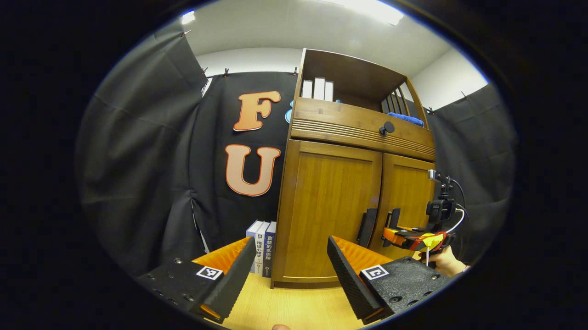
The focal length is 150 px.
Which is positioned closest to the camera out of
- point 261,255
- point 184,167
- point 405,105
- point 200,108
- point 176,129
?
point 261,255

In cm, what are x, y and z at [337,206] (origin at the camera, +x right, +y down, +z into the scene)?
(11.7, 11.5, 36.0)

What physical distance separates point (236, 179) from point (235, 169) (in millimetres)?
66

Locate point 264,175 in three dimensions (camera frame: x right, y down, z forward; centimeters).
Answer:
(-15.6, 4.7, 78.8)

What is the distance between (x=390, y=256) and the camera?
344 millimetres

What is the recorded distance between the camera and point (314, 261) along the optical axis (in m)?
0.347

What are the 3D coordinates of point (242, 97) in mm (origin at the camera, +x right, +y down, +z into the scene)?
(-328, -519, 810)

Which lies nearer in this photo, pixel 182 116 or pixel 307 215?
pixel 307 215

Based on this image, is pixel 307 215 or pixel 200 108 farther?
pixel 200 108

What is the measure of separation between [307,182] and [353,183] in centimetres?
12.6

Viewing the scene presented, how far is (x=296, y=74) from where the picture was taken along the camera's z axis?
0.844 m

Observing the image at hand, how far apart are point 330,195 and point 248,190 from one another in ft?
1.827

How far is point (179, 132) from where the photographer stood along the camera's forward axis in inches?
24.36

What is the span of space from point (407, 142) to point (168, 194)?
3.536 feet

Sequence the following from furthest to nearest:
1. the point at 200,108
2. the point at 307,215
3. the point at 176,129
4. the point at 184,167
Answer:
the point at 200,108, the point at 184,167, the point at 176,129, the point at 307,215

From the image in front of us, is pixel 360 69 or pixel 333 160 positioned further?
pixel 360 69

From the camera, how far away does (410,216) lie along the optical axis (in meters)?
0.354

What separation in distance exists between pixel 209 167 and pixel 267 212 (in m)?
0.463

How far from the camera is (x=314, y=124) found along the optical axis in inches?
14.80

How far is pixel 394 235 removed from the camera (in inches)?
10.81

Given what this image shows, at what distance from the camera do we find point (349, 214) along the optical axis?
0.360m

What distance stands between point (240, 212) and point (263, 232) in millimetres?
398

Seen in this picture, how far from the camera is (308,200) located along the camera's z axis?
0.358 metres
